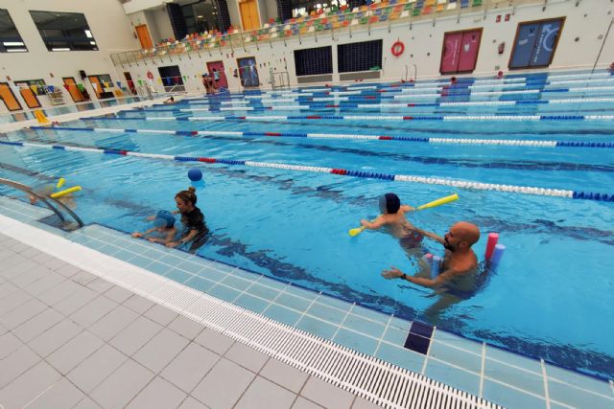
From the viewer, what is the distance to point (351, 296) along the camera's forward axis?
2.60 meters

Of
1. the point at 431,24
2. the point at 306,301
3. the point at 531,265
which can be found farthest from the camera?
the point at 431,24

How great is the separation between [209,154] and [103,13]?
23.7 metres

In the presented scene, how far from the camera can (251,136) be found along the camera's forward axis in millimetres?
7801

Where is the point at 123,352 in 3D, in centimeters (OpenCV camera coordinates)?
(-110, 89, 175)

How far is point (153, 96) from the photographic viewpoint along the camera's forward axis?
2181 cm

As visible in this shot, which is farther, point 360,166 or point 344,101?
point 344,101

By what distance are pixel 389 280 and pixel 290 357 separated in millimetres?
1378

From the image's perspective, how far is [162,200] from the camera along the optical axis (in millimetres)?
4703

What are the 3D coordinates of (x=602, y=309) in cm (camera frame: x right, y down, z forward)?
(223, 80, 221)

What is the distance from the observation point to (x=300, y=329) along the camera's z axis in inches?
72.6

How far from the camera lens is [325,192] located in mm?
4445

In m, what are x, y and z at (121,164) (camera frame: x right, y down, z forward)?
(-4.14, -0.90, 6.53)

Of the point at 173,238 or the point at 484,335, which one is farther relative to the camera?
the point at 173,238

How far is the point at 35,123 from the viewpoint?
1286cm

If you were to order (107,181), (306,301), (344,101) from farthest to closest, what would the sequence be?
(344,101) → (107,181) → (306,301)

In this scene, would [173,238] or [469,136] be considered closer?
[173,238]

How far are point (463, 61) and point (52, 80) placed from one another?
83.4 feet

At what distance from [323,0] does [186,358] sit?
22.4 metres

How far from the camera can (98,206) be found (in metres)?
4.71

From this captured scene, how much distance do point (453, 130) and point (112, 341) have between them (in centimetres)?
694

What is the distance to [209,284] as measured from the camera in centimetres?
234

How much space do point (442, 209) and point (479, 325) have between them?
66.6 inches
